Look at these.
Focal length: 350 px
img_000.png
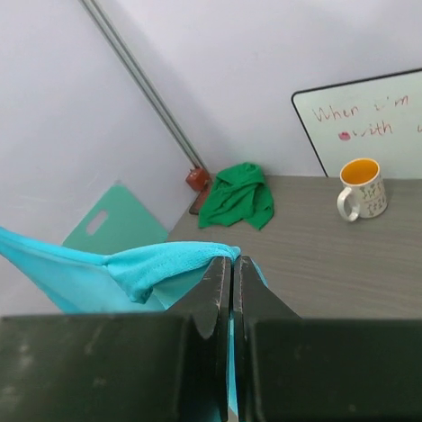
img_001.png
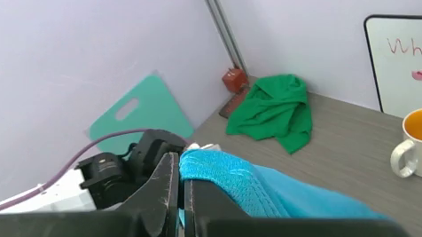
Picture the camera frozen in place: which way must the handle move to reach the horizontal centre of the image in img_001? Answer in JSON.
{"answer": "left"}
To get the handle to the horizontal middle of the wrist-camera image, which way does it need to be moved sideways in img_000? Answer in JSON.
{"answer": "left"}
